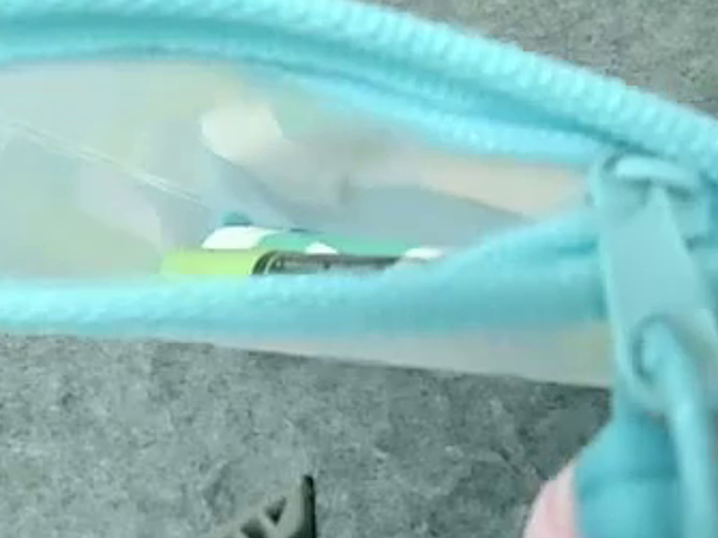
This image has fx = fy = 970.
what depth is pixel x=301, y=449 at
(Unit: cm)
Looks like 22.0 cm.
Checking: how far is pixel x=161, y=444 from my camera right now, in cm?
It's roughly 22.2 cm from the lens.
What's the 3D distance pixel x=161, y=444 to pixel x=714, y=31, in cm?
Roughly 18.2 cm in a straight line.
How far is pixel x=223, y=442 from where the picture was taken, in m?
Approximately 0.222 m.
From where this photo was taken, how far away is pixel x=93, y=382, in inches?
About 9.3 in from the camera.
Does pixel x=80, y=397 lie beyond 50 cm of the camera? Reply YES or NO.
NO
